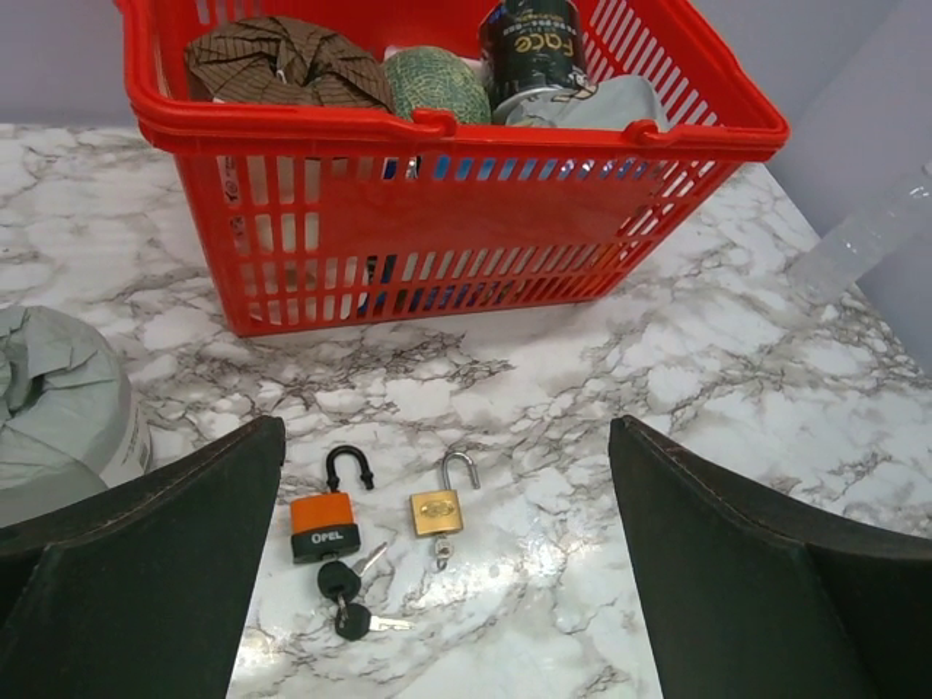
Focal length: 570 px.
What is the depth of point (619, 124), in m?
0.461
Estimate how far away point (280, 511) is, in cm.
41.2
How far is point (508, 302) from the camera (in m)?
0.556
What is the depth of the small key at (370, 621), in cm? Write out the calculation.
True span ≈ 4.7 cm
Edge pixels: (337, 621), (405, 621)
Span in the image = 405 − 337 = 68 px
Distance from the camera = focal length × true span / span in the image = 570 × 4.7 / 68 = 39.4 cm
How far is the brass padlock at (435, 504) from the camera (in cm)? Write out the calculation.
True span ≈ 3.9 cm
Edge pixels: (413, 495), (460, 515)
Span in the image = √((460 − 413)² + (515 − 495)²) = 51 px
Distance from the camera = focal length × true span / span in the image = 570 × 3.9 / 51 = 43.6 cm
